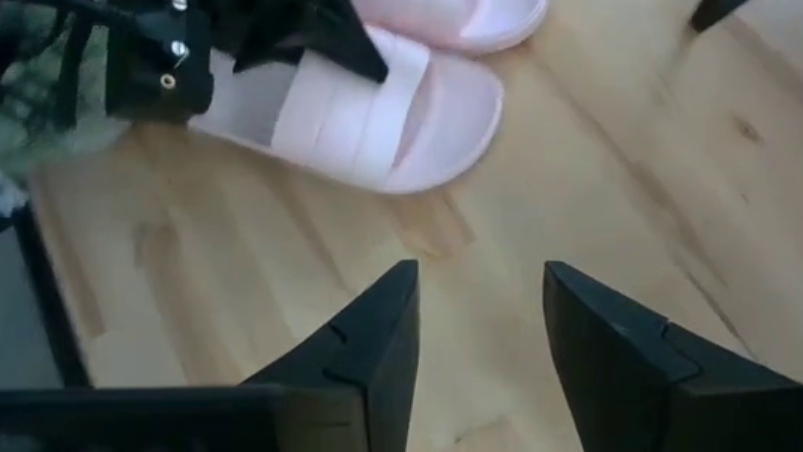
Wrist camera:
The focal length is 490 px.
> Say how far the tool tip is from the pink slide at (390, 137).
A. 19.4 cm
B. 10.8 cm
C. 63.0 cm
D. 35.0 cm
A
